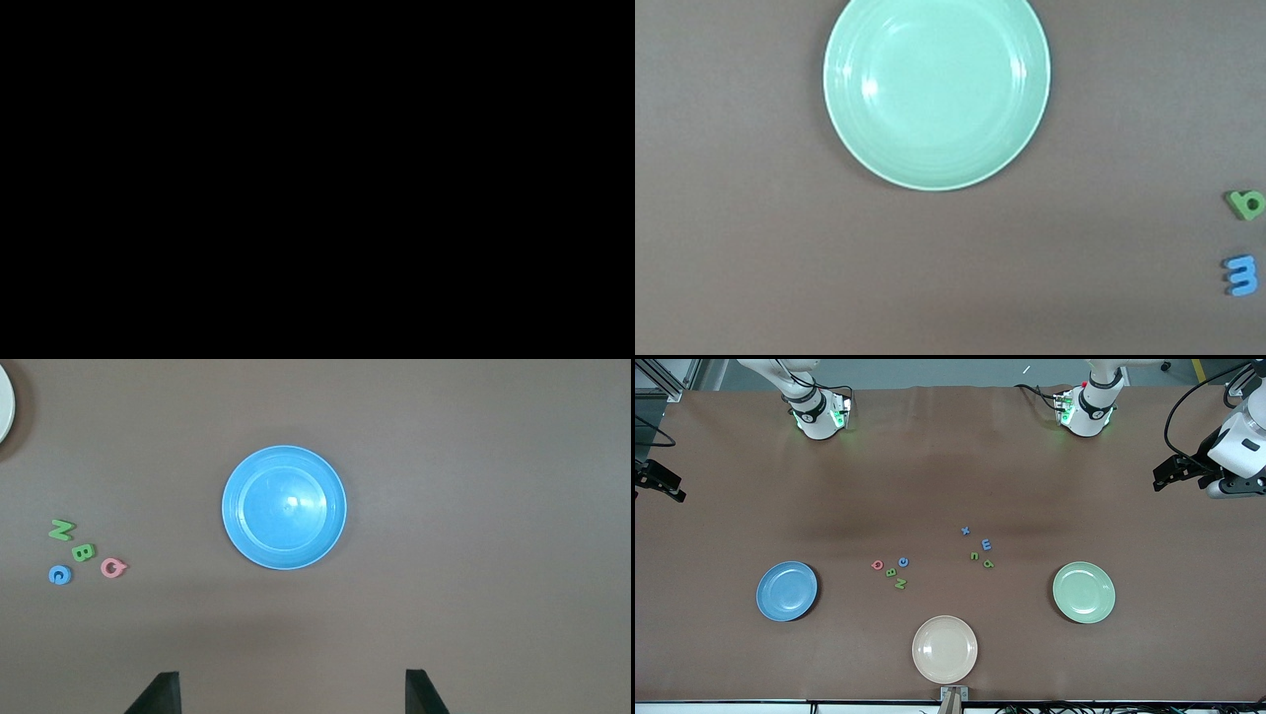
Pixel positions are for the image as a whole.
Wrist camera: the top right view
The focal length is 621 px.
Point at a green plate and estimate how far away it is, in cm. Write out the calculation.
Location: (937, 74)
Edges: (824, 75), (1051, 75)
Apparent size = 1051 - 824 = 227 px
True size ≈ 20.0 cm
Distance = focal length * true size / apparent size = 621 * 20.0 / 227 = 54.7 cm
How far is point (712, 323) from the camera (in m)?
0.619
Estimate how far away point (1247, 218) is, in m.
0.581
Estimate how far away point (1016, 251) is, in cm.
59.6
